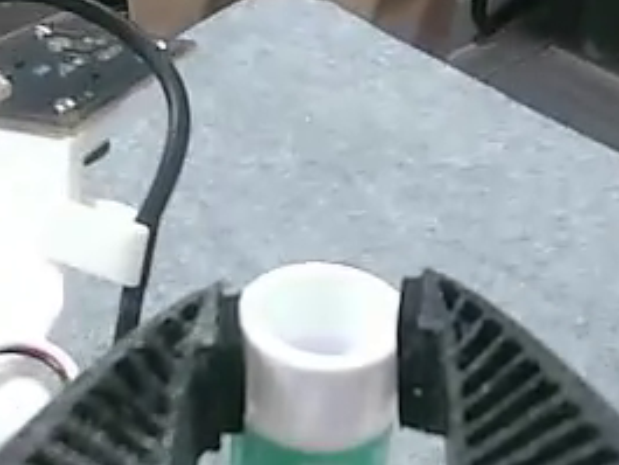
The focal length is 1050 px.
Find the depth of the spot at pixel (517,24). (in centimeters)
Around 176.5 centimeters.
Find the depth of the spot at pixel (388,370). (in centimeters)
Around 12.7 centimeters.
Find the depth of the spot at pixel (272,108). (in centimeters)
Around 57.6 centimeters.
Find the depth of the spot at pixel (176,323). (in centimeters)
Around 12.1 centimeters.
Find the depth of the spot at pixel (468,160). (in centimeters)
Around 53.4 centimeters.
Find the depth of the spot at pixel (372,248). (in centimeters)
Around 49.4 centimeters.
